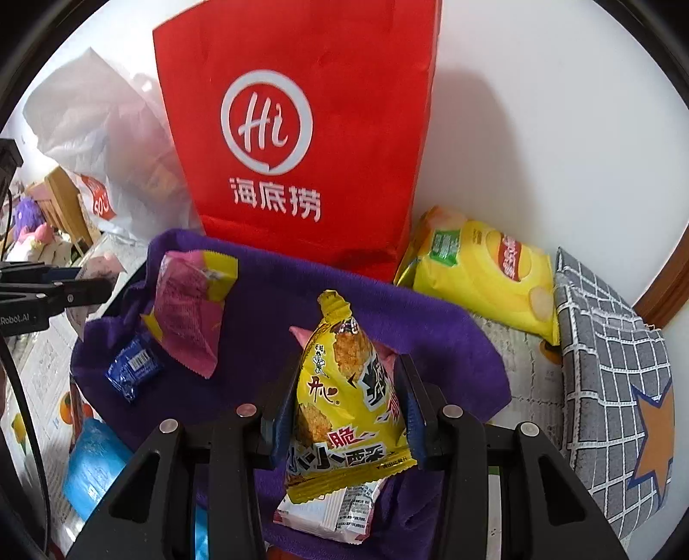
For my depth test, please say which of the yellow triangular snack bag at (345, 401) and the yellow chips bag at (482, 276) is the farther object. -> the yellow chips bag
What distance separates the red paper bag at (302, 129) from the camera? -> about 15.0 centimeters
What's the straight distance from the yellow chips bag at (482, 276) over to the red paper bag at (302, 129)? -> about 19.3 centimeters
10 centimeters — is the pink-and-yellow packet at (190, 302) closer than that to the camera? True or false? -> false
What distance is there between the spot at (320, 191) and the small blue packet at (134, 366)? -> about 21.9 centimeters
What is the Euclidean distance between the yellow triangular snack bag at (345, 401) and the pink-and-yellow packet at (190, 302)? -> about 15.9 centimeters
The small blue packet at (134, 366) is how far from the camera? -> about 17.0 centimeters
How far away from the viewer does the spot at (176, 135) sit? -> about 17.5 centimeters
